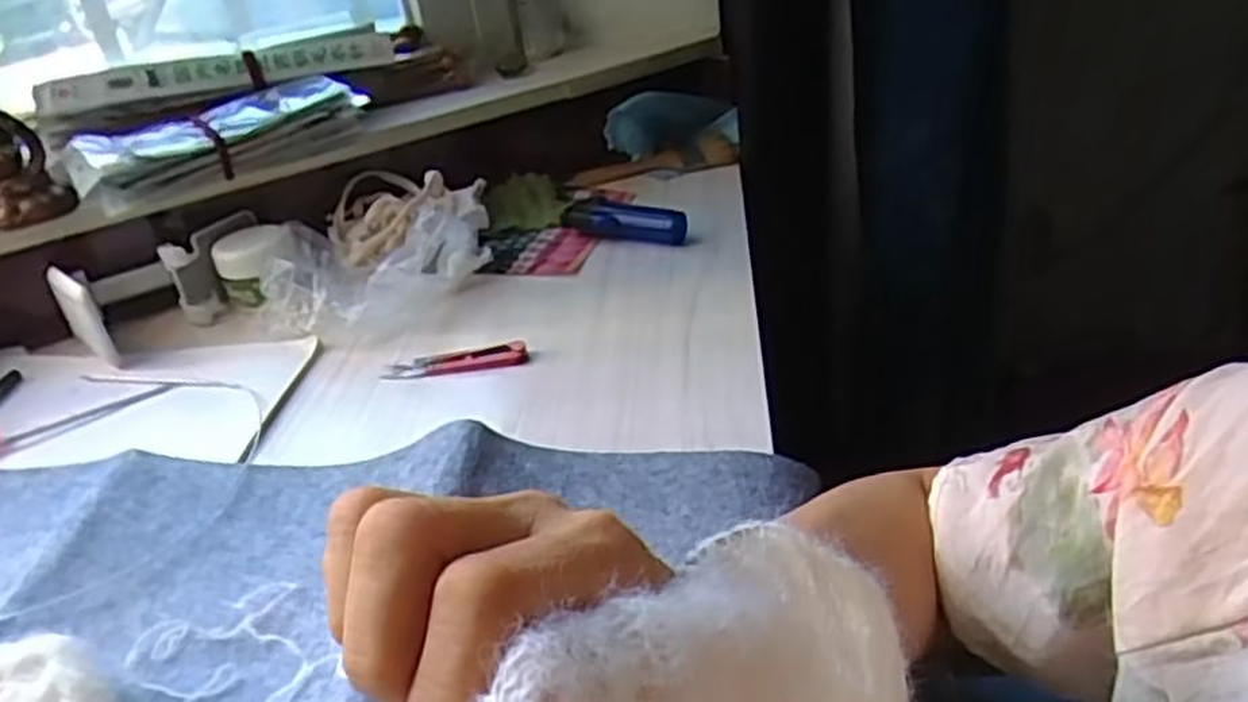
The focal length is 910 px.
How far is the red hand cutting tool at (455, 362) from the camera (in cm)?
64.5
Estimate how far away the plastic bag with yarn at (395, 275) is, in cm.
76.0
